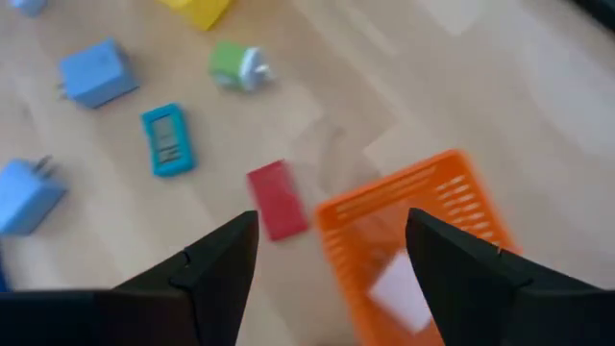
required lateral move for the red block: Left
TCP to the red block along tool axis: 13.8 cm
